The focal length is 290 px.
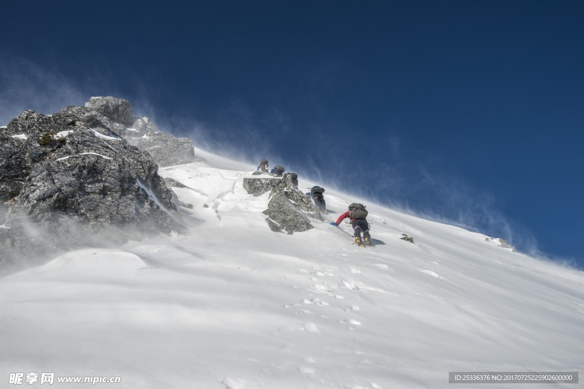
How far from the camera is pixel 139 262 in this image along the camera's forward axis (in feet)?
17.5

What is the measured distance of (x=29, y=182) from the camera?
261 inches

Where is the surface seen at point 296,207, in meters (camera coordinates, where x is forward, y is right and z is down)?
(11.99, 0.20, 0.54)

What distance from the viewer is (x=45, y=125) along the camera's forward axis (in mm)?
9273

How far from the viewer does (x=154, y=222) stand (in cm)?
818

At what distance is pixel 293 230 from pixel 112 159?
20.3 ft

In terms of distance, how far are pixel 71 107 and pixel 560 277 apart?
2833 centimetres

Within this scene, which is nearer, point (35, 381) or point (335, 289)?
point (35, 381)

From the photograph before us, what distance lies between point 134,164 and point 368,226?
842 centimetres

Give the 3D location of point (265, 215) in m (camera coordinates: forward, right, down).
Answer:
(11.55, -1.06, 0.82)

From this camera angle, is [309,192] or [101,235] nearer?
[101,235]

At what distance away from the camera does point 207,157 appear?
3278 centimetres

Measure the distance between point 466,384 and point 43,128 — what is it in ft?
39.6

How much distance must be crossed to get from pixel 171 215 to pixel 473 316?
8.13 meters

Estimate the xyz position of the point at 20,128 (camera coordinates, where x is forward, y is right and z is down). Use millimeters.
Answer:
(8844, -8291, -2023)

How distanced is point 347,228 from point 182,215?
6.97 metres

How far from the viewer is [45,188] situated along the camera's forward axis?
6.57 meters

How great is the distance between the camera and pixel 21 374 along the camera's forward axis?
2219mm

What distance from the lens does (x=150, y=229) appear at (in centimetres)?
789

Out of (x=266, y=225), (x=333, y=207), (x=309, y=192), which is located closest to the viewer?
(x=266, y=225)

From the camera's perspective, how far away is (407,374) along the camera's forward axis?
3029 mm

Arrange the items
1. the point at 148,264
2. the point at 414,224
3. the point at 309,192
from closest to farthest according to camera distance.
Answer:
the point at 148,264 < the point at 309,192 < the point at 414,224

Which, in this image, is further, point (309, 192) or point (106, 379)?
point (309, 192)
